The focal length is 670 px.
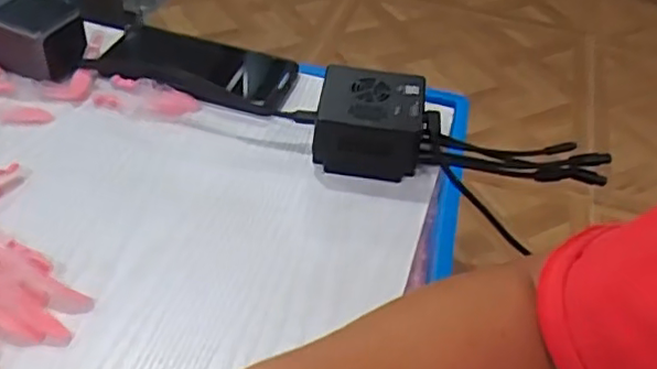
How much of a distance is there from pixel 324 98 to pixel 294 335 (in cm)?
16.8

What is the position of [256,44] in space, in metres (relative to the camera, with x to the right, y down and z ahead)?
(-0.218, -0.423, 2.030)

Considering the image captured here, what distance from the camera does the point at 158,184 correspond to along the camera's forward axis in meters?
0.481

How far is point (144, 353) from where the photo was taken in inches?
14.75

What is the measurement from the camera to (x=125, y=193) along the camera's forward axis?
18.69 inches

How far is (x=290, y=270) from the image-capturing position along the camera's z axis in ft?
1.424

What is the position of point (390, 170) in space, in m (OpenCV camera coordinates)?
(0.046, -0.011, 0.495)

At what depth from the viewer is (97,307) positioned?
401mm

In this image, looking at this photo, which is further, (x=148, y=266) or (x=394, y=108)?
(x=394, y=108)

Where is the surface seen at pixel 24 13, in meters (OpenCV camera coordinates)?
(-0.258, -0.145, 0.570)

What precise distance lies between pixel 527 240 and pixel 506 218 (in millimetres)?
76

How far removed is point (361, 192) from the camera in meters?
0.491

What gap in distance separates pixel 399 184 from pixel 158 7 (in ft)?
5.951

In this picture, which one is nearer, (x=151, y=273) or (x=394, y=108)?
(x=151, y=273)

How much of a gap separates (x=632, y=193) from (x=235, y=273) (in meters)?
1.398

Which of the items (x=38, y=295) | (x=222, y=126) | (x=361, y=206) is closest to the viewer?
(x=38, y=295)

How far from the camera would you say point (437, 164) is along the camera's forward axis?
0.511m

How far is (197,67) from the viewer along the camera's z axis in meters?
0.619

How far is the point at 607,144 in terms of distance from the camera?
169.4cm

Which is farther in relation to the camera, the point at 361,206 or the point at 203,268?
the point at 361,206

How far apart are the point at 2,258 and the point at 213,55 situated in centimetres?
28.2

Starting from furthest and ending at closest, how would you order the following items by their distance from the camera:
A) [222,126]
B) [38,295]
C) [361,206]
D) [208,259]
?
[222,126], [361,206], [208,259], [38,295]

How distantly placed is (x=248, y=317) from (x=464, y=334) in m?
0.138
